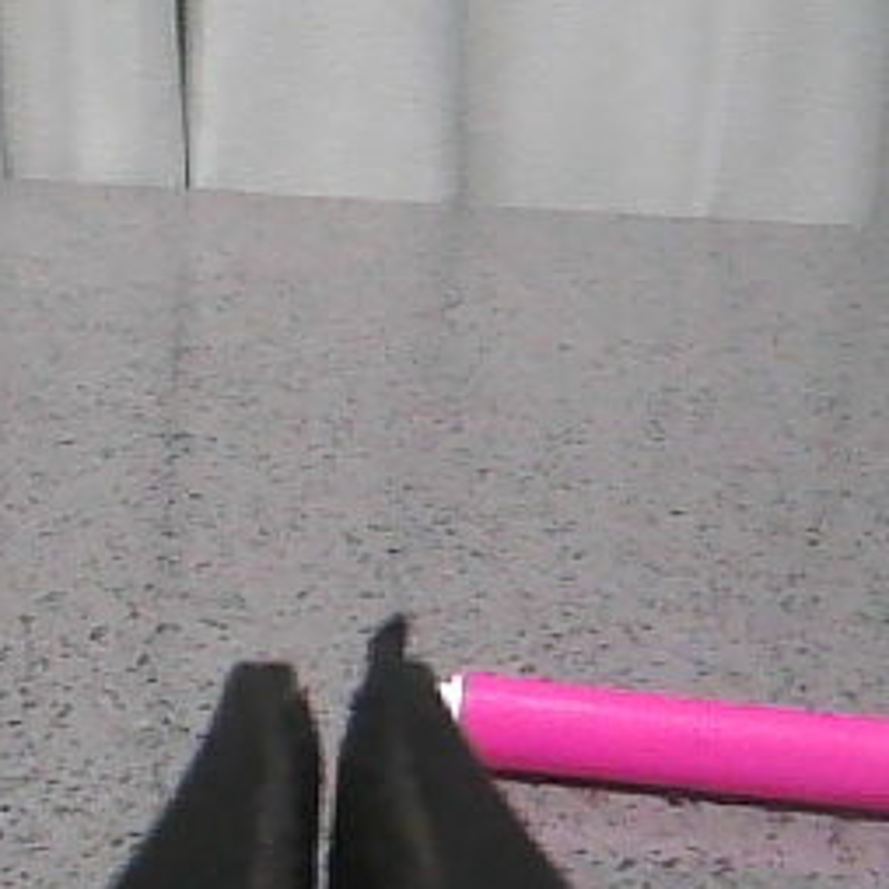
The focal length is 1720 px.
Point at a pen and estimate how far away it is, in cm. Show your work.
Position in the image: (544, 729)
Edges: (825, 807), (835, 717)
Span in the image = √((835 - 825)² + (807 - 717)²) = 91 px
Physical span ≈ 1.5 cm
Depth = focal length · physical span / span in the image = 1720 · 1.5 / 91 = 28.4 cm
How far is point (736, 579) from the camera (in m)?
0.38
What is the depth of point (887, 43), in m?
0.65
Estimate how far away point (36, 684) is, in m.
0.33
